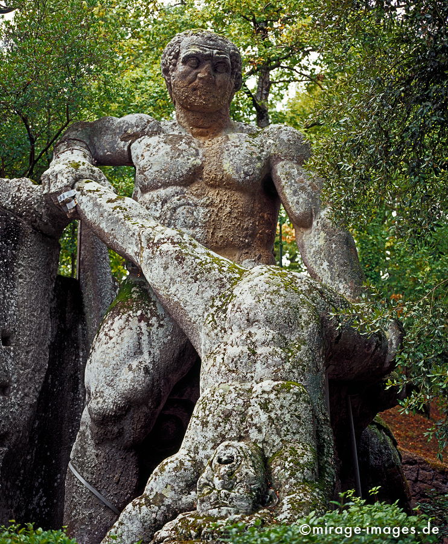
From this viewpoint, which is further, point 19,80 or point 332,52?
point 19,80

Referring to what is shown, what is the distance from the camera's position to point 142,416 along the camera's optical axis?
4.93 m

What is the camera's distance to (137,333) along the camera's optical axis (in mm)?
4984

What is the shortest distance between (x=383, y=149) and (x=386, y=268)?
8097 mm

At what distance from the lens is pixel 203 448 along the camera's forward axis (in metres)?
3.76

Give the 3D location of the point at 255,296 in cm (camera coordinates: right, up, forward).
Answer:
(17, -13, 416)

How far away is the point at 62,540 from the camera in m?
2.92

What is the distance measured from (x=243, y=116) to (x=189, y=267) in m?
9.41

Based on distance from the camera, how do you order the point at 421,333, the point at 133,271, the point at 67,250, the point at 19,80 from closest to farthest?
the point at 421,333
the point at 133,271
the point at 19,80
the point at 67,250

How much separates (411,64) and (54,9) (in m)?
6.33

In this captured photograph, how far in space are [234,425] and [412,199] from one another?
205 centimetres

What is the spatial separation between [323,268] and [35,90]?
4716mm

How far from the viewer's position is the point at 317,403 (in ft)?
13.1

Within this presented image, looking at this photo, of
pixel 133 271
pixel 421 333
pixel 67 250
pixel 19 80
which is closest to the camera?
pixel 421 333

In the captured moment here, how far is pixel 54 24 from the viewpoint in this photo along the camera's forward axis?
29.7 ft

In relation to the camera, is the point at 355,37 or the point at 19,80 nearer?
the point at 355,37

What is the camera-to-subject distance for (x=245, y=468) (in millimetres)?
3420

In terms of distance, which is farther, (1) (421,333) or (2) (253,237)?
(2) (253,237)

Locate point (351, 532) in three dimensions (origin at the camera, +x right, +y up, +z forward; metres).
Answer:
(0.47, -0.95, 2.84)

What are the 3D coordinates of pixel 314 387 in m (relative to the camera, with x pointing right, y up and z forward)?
(0.47, -0.60, 4.01)

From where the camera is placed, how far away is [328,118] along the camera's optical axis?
5516 millimetres

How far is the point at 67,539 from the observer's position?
2.96 meters

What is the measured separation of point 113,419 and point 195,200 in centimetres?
169
